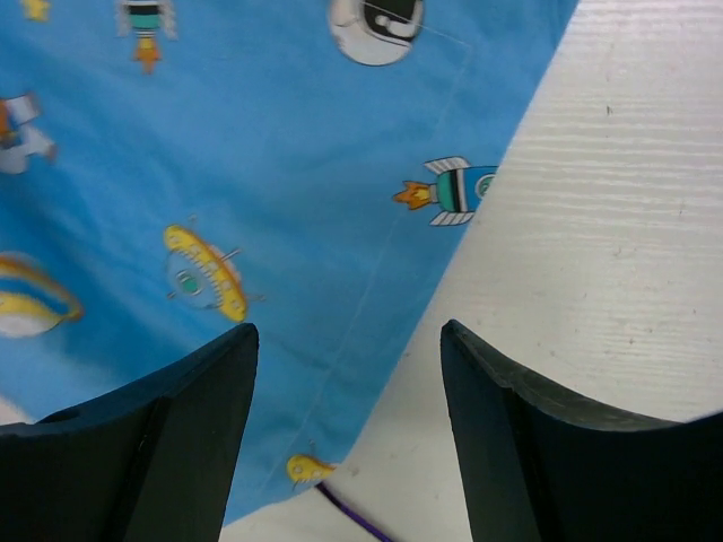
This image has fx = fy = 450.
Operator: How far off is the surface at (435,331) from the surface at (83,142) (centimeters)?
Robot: approx. 18.1 centimetres
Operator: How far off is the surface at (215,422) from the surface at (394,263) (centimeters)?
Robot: approx. 10.3 centimetres
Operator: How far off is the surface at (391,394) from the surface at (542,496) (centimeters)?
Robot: approx. 15.3 centimetres
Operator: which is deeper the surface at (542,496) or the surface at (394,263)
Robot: the surface at (394,263)
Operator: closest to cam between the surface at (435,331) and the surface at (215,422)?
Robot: the surface at (215,422)
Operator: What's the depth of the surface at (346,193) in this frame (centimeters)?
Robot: approx. 18.3 centimetres
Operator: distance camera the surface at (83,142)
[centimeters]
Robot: approx. 20.2 centimetres
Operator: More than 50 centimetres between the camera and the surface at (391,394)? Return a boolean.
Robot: false
